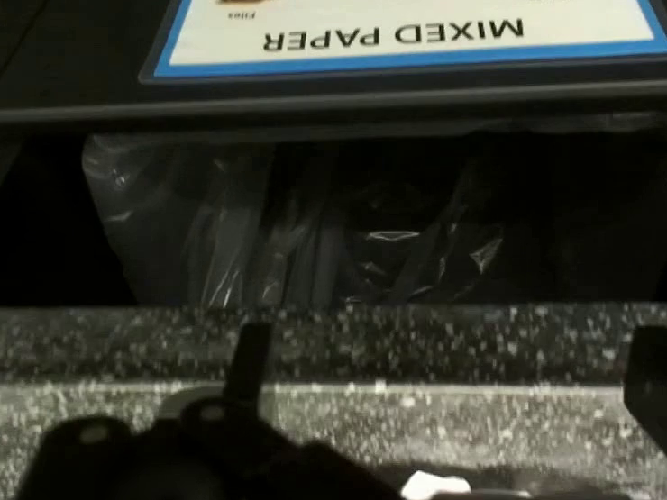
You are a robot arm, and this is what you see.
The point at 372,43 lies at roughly 37.4 centimetres from the camera.
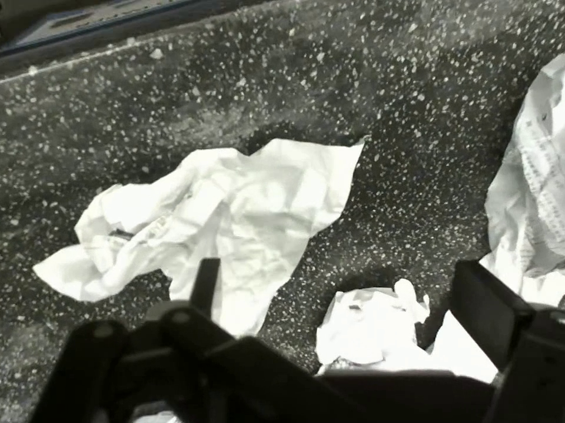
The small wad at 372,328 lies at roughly 28.8 centimetres from the camera.
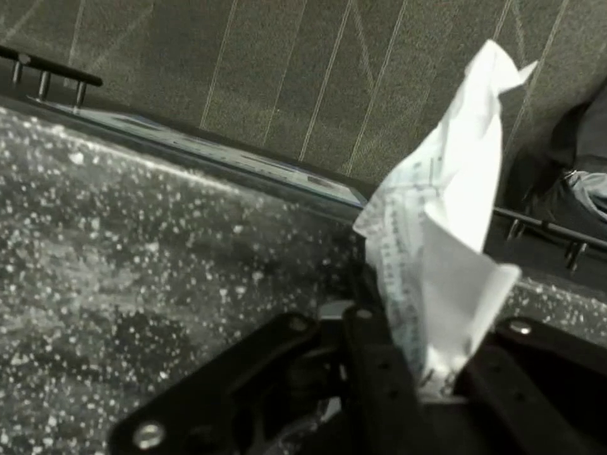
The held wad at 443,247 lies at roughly 12.3 centimetres from the camera.
